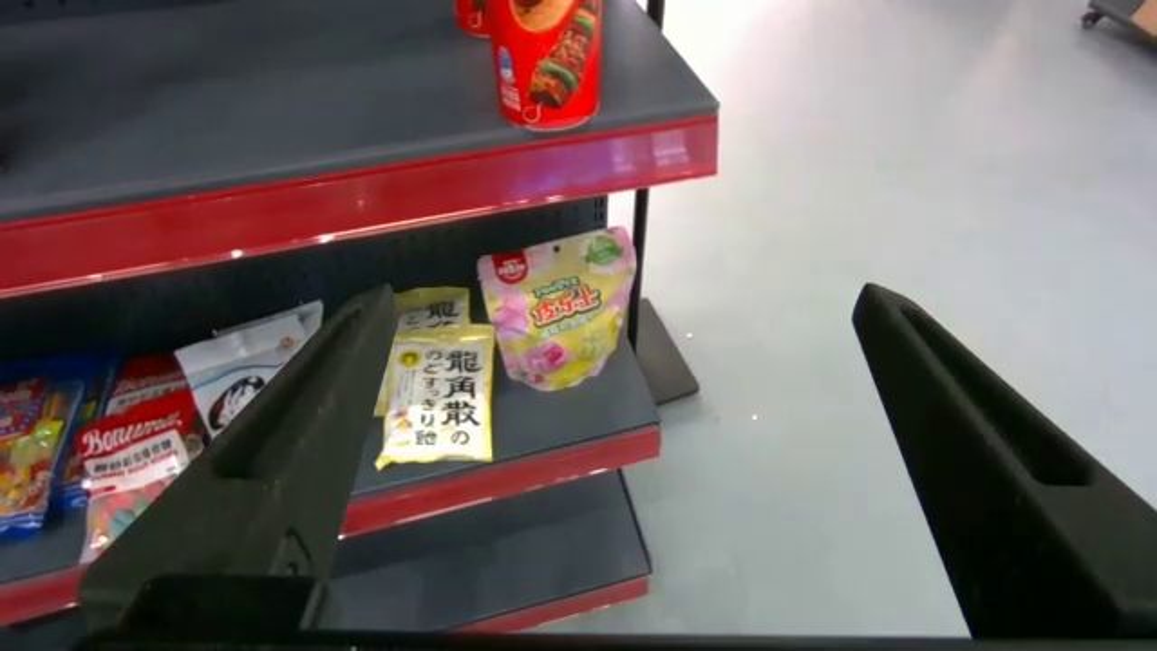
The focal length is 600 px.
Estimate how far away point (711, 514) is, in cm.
126.5
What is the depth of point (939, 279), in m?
1.726
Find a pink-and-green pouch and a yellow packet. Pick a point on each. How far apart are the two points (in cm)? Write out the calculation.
Pink-and-green pouch: pixel (555, 310), depth ≈ 67.4 cm
Yellow packet: pixel (434, 391), depth ≈ 72.8 cm
Offset across the image ≈ 17.9 cm
Depth offset = 72.8 − 67.4 = 5.4 cm
Straight-line distance = √(offset across the image² + depth offset²) = √(17.9² + 5.4²) = 18.7 cm
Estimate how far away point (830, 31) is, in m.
2.470
